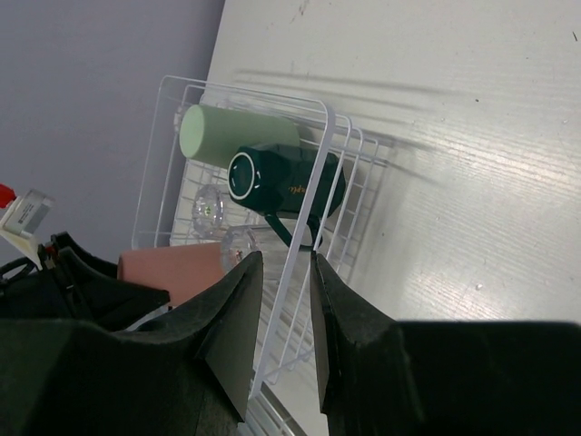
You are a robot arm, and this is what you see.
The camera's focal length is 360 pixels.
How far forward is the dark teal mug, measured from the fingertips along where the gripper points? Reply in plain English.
Around 165 mm forward.
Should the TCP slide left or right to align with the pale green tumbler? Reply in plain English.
Confirmed: left.
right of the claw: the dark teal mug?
no
